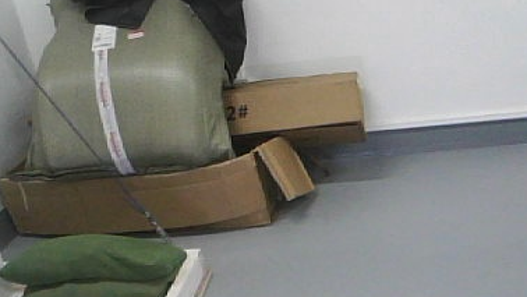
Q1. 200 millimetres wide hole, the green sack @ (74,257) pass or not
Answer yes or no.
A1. Yes.

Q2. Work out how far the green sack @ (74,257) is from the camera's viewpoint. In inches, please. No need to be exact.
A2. I'd estimate 73 inches.

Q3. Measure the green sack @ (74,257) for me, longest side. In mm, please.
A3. I'd guess 472 millimetres.

